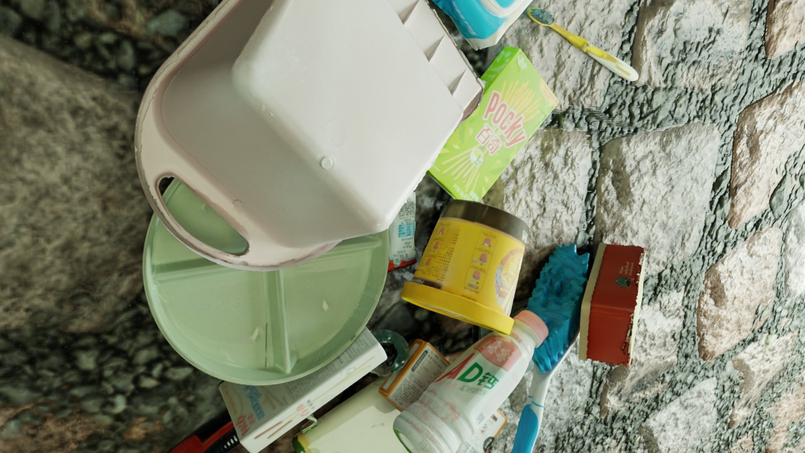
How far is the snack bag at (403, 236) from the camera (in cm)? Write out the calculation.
Endpoints: (411, 193), (411, 263)
Real size ≈ 7.4 cm
Size in the image = 263 − 193 = 70 px
Focal length ≈ 580 px
Depth = focal length × real size / size in the image = 580 × 7.4 / 70 = 61.3 cm
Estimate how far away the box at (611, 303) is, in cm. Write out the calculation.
Endpoints: (621, 245), (602, 362)
Real size ≈ 14.8 cm
Size in the image = √((621 − 602)² + (362 − 245)²) = 119 px
Depth = focal length × real size / size in the image = 580 × 14.8 / 119 = 72.1 cm
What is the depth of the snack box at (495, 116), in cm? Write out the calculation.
Endpoints: (535, 69), (442, 187)
Real size ≈ 16.0 cm
Size in the image = √((535 − 442)² + (187 − 69)²) = 150 px
Depth = focal length × real size / size in the image = 580 × 16.0 / 150 = 61.9 cm
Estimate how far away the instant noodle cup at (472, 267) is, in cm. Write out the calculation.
Endpoints: (490, 206), (454, 318)
Real size ≈ 12.4 cm
Size in the image = √((490 − 454)² + (318 − 206)²) = 118 px
Depth = focal length × real size / size in the image = 580 × 12.4 / 118 = 60.9 cm
